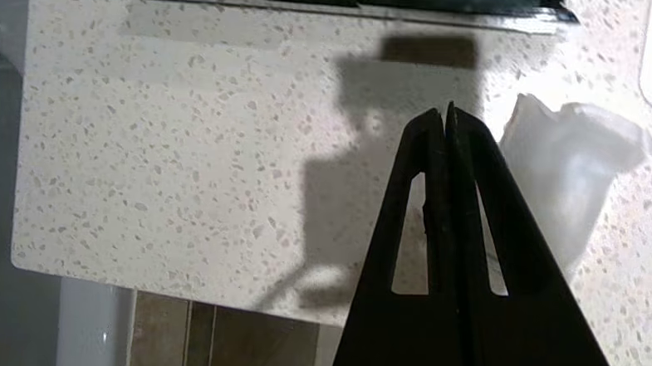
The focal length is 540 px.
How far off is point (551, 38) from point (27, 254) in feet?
0.997

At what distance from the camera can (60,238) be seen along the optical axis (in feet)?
1.057

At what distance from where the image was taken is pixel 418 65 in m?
0.257

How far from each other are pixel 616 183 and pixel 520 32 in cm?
8.4

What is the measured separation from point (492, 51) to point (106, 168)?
8.32 inches

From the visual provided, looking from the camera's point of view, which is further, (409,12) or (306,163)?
(306,163)

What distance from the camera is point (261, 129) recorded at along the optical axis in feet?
0.927

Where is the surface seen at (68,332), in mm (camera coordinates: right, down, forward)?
(-265, 155, 614)

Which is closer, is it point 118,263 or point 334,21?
point 334,21

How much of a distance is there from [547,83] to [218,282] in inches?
7.75

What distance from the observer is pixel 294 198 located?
0.927ft

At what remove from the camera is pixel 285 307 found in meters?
0.291

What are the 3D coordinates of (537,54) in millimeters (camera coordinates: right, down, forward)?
(99, -61, 242)

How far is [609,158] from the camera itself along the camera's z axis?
0.224 meters

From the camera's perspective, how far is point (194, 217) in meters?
0.298

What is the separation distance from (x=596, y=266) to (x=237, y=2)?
212 mm

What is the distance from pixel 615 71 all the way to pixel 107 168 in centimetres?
26.4

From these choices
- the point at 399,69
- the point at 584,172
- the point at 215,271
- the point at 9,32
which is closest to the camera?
the point at 584,172

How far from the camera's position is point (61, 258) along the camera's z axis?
324 mm

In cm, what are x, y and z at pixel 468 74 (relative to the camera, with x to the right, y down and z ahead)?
(6.8, -5.2, 25.1)

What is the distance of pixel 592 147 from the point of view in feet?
0.729

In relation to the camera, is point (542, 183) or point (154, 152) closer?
point (542, 183)

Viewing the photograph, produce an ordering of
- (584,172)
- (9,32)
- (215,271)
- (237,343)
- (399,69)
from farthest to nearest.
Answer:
1. (237,343)
2. (9,32)
3. (215,271)
4. (399,69)
5. (584,172)
